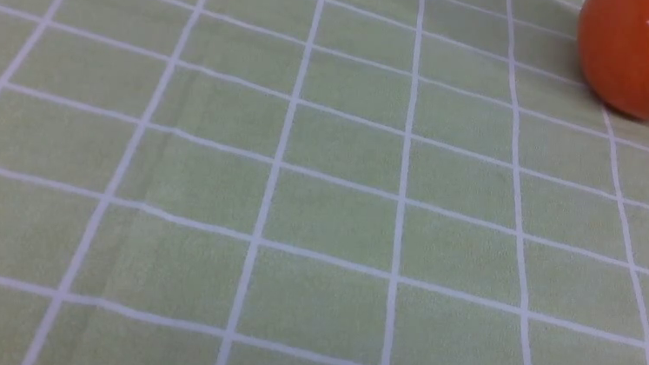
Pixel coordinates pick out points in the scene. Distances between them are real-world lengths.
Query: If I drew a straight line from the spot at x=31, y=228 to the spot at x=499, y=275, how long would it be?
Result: About 15.2 cm.
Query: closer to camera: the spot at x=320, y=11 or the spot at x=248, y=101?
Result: The spot at x=248, y=101.
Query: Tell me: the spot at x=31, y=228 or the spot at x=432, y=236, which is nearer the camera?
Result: The spot at x=31, y=228.
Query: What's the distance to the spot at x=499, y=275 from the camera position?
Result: About 27.3 cm.
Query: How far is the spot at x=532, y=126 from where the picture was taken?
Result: About 34.8 cm.
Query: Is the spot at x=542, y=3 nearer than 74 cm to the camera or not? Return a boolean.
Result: True
